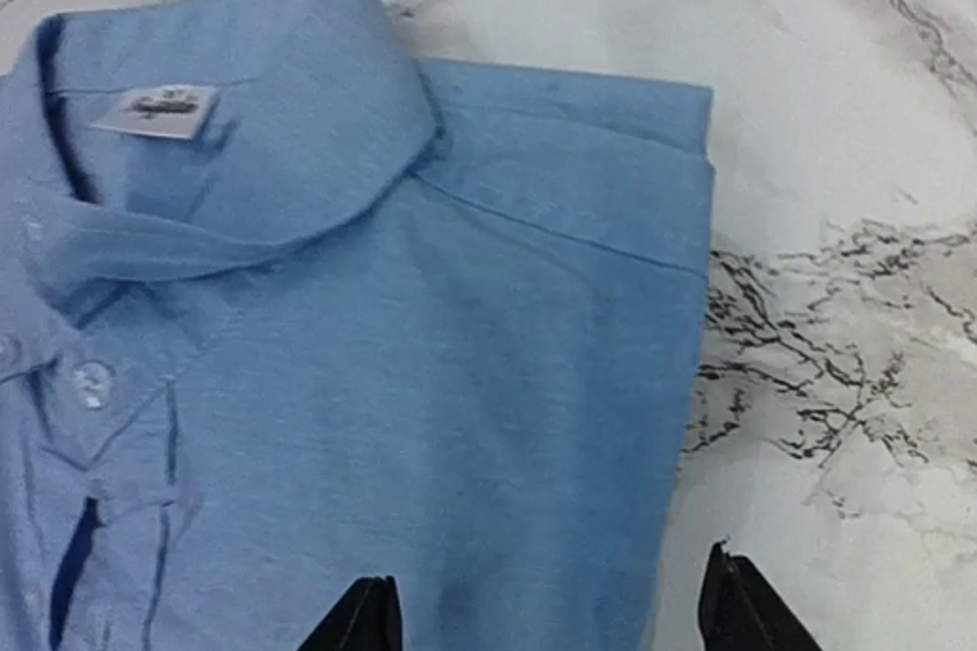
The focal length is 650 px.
### Is the collar at pixel (336, 116) still farther away than 15cm along the line the tool tip is pointing?
no

### How far should the hand move laterally to line up with the collar at pixel (336, 116) (cm)?
left: 4.4

### Measure the gap from the fingertips to the blue shirt at pixel (361, 331). Answer in cm. Just the number.
6.8

### wrist cam: the collar at pixel (336, 116) above or below the jaws' center line, how far
Answer in cm.
up: 6.0

